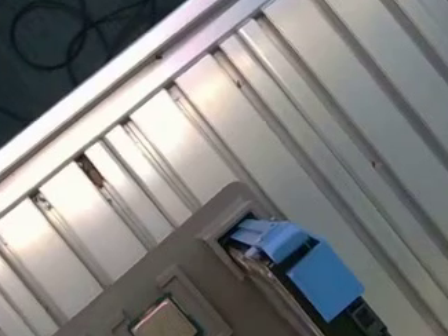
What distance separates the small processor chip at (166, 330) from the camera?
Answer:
The camera sees the small processor chip at (166, 330) at a depth of 0.347 m.
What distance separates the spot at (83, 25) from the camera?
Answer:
The camera sees the spot at (83, 25) at a depth of 1.216 m.
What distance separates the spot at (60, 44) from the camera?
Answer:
The camera sees the spot at (60, 44) at a depth of 1.206 m.
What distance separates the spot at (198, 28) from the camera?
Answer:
The camera sees the spot at (198, 28) at a depth of 0.392 m.
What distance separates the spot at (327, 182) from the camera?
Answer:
The camera sees the spot at (327, 182) at a depth of 0.391 m.
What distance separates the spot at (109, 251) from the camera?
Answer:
The camera sees the spot at (109, 251) at a depth of 0.367 m.
